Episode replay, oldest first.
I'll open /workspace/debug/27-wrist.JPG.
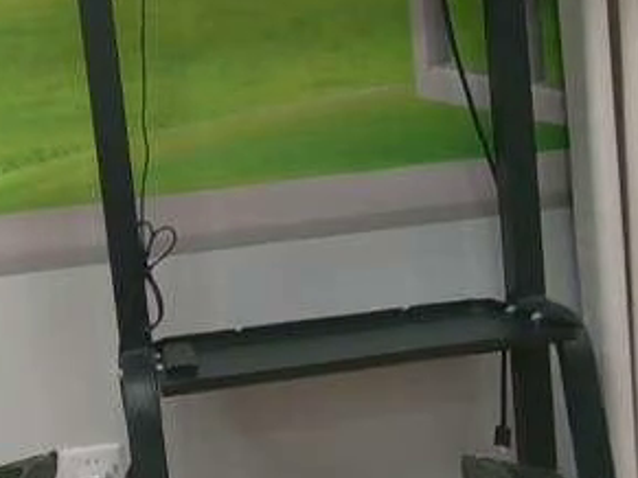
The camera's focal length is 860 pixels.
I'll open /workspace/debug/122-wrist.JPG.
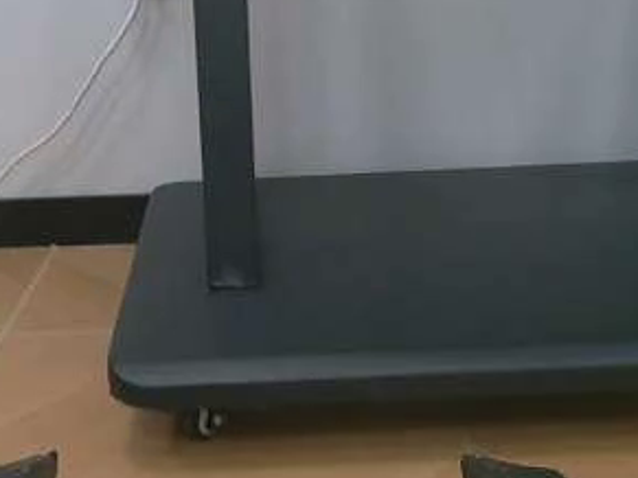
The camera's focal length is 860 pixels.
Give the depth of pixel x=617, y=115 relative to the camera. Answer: 0.991m
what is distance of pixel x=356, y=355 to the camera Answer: 0.571m
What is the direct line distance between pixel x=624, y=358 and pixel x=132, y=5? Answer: 0.609m
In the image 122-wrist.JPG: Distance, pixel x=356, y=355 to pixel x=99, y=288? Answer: 0.407m
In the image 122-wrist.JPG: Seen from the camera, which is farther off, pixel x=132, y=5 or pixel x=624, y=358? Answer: pixel x=132, y=5
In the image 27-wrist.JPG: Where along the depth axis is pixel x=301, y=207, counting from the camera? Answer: 1.216m
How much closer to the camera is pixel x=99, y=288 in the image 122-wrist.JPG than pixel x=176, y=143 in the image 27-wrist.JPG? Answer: 0.289m
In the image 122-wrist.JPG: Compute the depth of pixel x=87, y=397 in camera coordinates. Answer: 0.680m
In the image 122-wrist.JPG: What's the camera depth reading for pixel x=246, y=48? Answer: 0.636m
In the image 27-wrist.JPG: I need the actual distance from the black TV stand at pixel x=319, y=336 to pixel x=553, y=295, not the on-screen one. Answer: 0.393m
